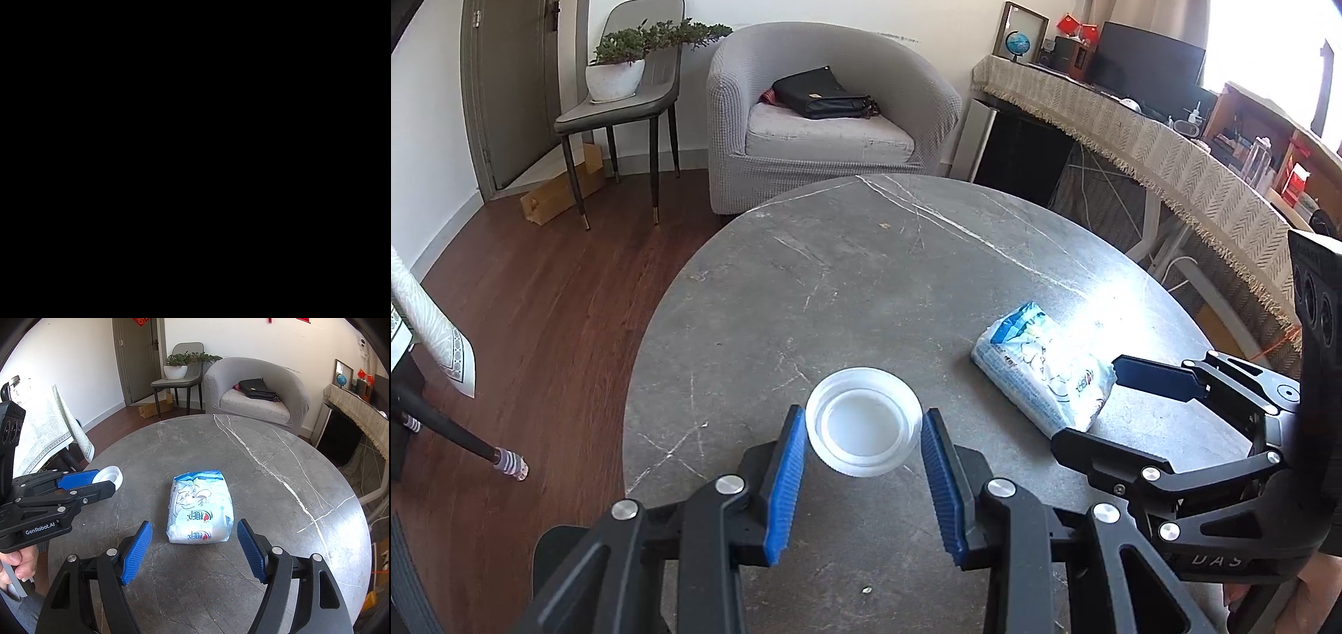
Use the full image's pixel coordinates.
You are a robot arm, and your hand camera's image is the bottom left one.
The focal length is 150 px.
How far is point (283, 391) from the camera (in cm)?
83.5
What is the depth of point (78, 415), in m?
1.342
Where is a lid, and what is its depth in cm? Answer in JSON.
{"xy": [110, 474], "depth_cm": 16.1}
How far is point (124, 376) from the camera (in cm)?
163.0
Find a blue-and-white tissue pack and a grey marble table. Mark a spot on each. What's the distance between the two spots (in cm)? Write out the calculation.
Blue-and-white tissue pack: pixel (200, 508), depth ~ 12.9 cm
Grey marble table: pixel (243, 444), depth ~ 22.9 cm
Gap across the image ~ 11.1 cm
Depth gap = 22.9 - 12.9 = 10.0 cm
Distance = sqrt(gap across the image**2 + depth gap**2) = sqrt(11.1**2 + 10.0**2) = 14.9 cm
